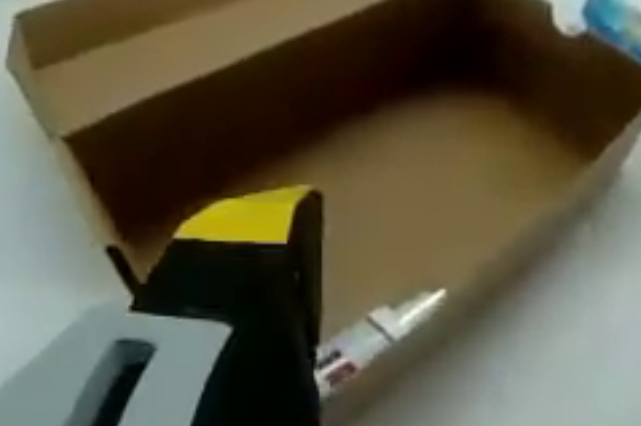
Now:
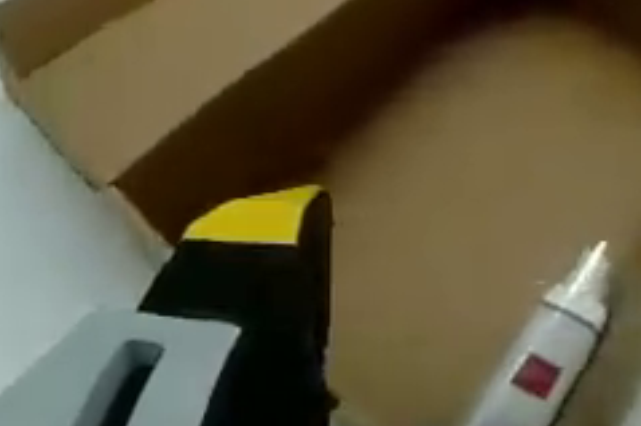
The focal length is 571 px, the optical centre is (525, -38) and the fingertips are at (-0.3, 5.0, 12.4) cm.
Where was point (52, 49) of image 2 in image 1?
[55, 55]
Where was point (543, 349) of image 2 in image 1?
[359, 362]
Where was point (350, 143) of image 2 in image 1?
[266, 173]
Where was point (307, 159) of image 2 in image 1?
[227, 181]
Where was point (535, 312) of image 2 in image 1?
[357, 323]
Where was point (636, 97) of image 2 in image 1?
[522, 167]
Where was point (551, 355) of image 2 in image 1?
[363, 369]
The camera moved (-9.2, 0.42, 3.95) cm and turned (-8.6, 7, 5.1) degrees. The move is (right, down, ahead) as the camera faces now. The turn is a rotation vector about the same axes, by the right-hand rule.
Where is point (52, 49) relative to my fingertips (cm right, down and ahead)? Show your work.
In image 1: (55, 55)
Lens distortion: too large to triangulate
Depth ≈ 21.1 cm
Right of the camera ≈ -23.9 cm
Down from the camera ≈ 4.4 cm
Offset = (right, down, depth) - fingertips = (-23.9, 4.4, 21.1) - (-0.3, 5.0, 12.4) = (-23.6, -0.6, 8.7) cm
Between the fingers? no
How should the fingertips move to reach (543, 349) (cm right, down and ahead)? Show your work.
In image 1: (359, 362)
Lens distortion: too large to triangulate
Depth ≈ 17.2 cm
Right of the camera ≈ 0.6 cm
Down from the camera ≈ 14.1 cm
Offset = (right, down, depth) - fingertips = (0.6, 14.1, 17.2) - (-0.3, 5.0, 12.4) = (0.9, 9.1, 4.8) cm
Between the fingers? no
